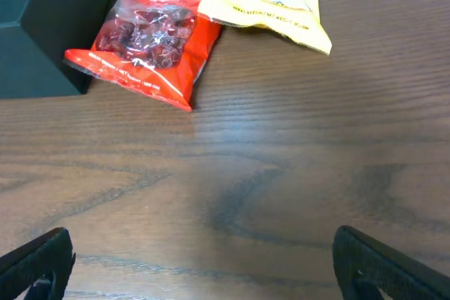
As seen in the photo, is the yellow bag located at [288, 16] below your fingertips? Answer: No
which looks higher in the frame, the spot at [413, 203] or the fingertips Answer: The spot at [413, 203]
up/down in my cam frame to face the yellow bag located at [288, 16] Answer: Up
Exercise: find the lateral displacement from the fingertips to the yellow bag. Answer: Right by 2.7 inches
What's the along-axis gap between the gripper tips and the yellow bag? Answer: Approximately 6.4 inches
